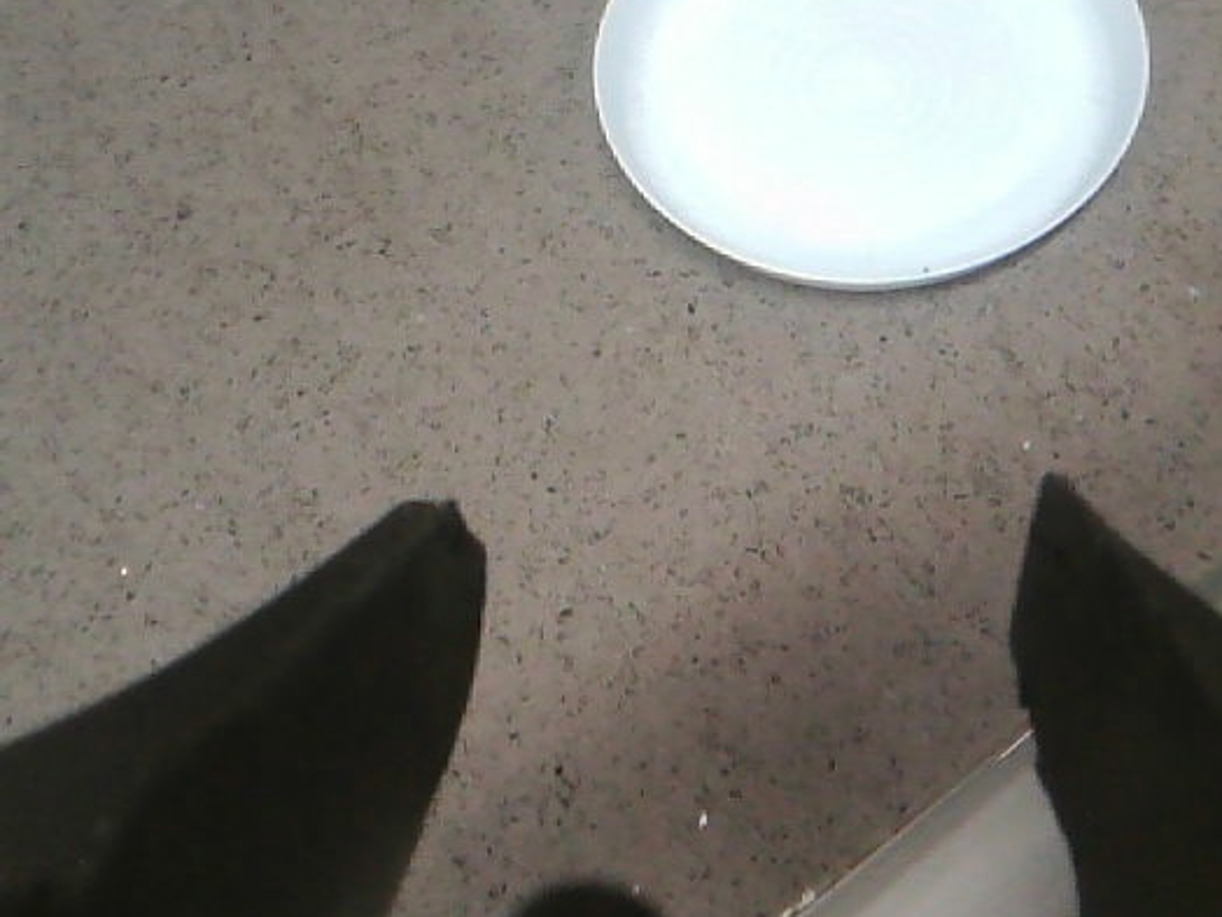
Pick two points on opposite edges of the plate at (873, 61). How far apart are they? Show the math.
Physical span ≈ 18.2 cm
Opposite edges: (595, 71), (1146, 71)
Span in the image = 1146 − 595 = 551 px
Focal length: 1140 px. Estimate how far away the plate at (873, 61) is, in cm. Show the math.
Distance from the camera = focal length × physical span / span in the image = 1140 × 18.2 / 551 = 37.7 cm
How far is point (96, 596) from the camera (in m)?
0.34
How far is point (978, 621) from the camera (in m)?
0.31
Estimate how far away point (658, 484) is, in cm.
33.9
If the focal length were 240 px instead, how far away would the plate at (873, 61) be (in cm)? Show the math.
Distance from the camera = focal length × physical span / span in the image = 240 × 18.2 / 551 = 7.9 cm
